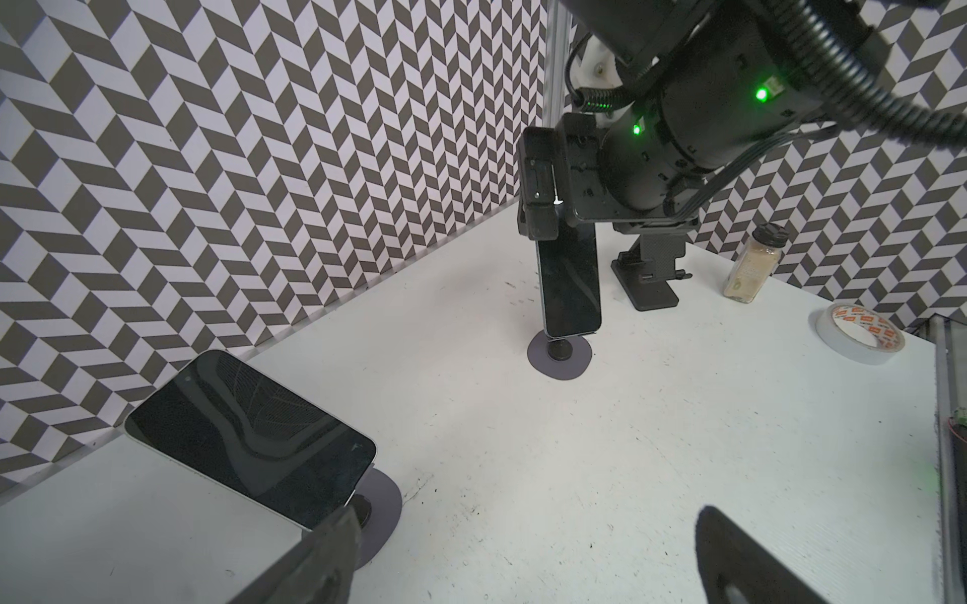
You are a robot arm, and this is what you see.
How far are the tips of the gripper jaws from the phone stand @ [559, 357]?
A) 0.351 meters
B) 1.577 meters
C) 0.744 meters
D) 0.166 meters
Answer:
A
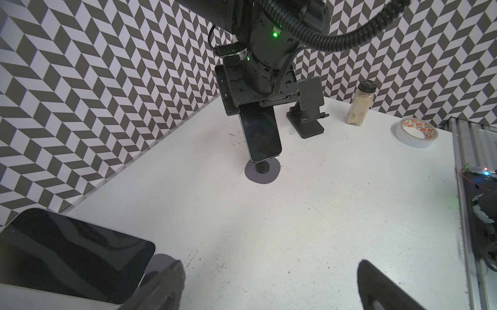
How far are the tips of the gripper jaws from the round-footed stand @ [261, 172]?
A) 0.318 meters
B) 0.177 meters
Answer:
A
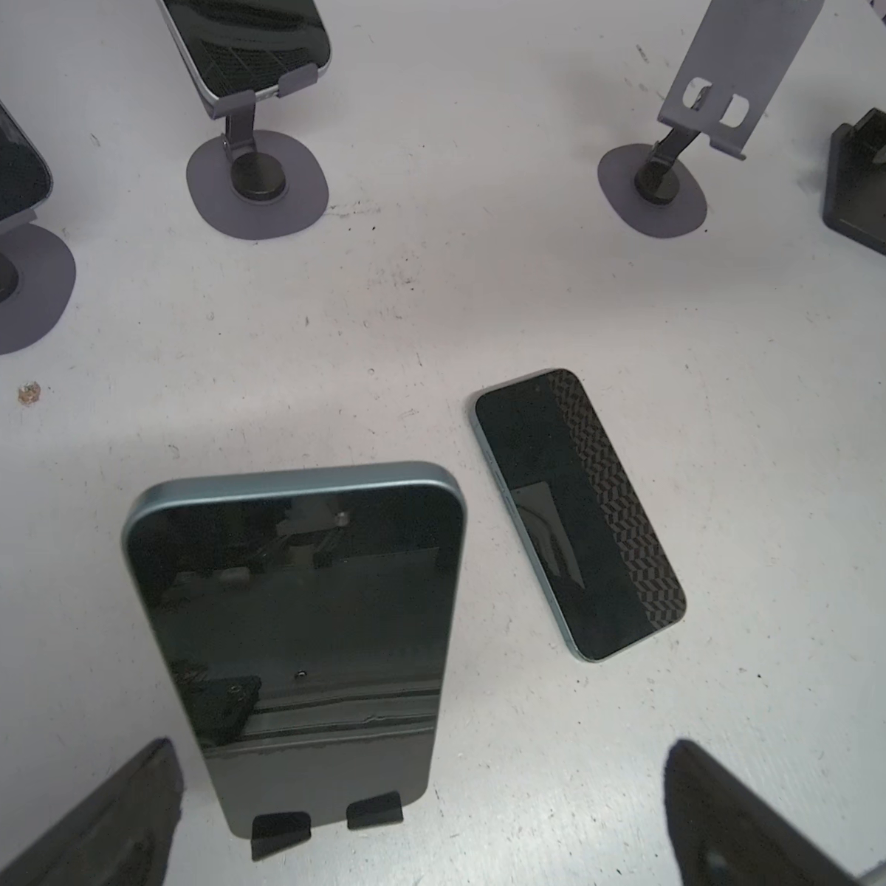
How far are the tips of the gripper jaws from the neighbour phone @ [245, 41]?
A) 0.654 meters
B) 0.299 meters
Answer:
B
